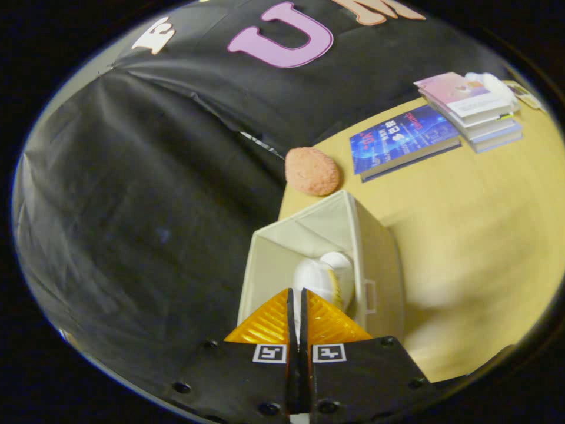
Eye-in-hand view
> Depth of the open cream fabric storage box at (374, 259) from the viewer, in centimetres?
roughly 19.0 centimetres
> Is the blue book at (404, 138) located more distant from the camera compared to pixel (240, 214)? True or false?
false
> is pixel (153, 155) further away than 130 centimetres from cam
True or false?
false
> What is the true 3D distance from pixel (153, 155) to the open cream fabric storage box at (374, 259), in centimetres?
roughly 73.7 centimetres
